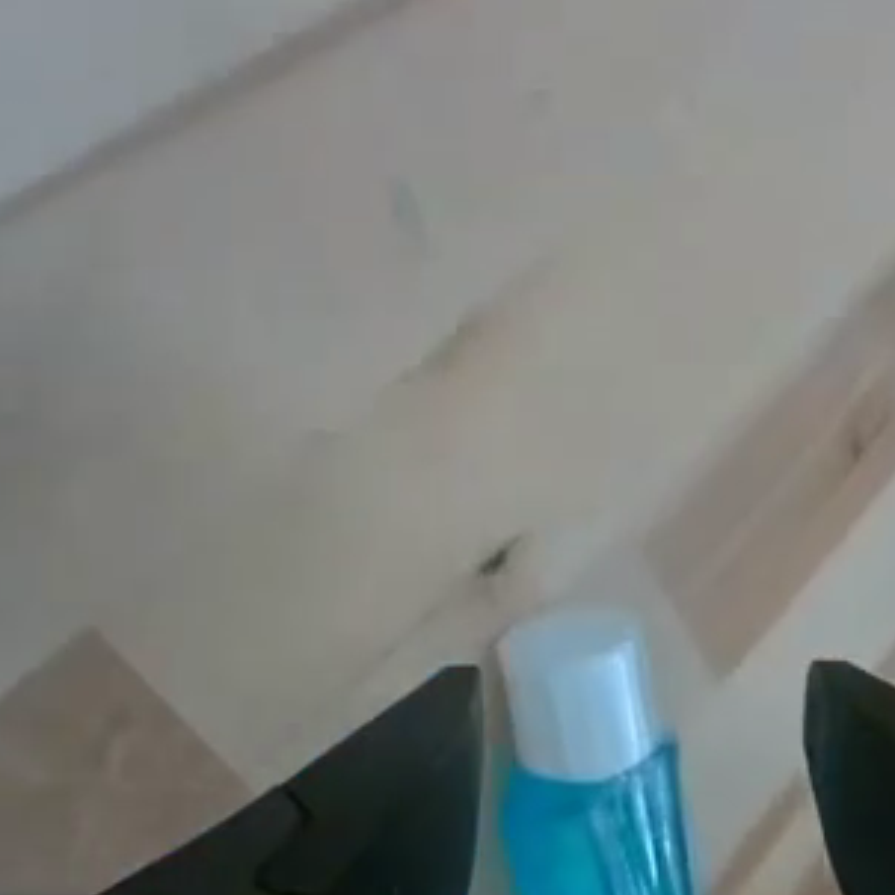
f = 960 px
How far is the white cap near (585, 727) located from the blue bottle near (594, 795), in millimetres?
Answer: 11 mm.
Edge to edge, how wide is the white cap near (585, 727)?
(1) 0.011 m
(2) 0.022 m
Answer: 2
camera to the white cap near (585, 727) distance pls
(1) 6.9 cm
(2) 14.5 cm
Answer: 2
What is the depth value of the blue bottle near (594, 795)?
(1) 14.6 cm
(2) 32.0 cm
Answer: 1
